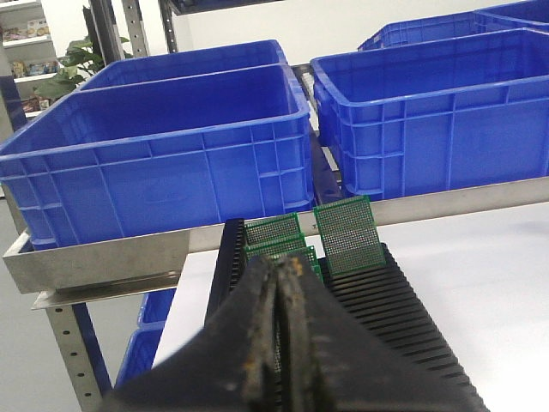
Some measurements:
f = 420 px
In terms of distance to the camera, between the rack located at (403, 300) and point (196, 52) the larger belongs to point (196, 52).
The estimated distance from the rack located at (403, 300) to point (199, 146) is 0.314 m.
The picture puts point (135, 263) at a depth of 0.614 m.
A straight line from point (142, 330) to point (55, 300) would be 0.372 m long.
In the depth comparison of point (142, 330) and point (129, 215), the closer one is point (129, 215).
The distance between the lens and point (55, 300) is 0.649 m.
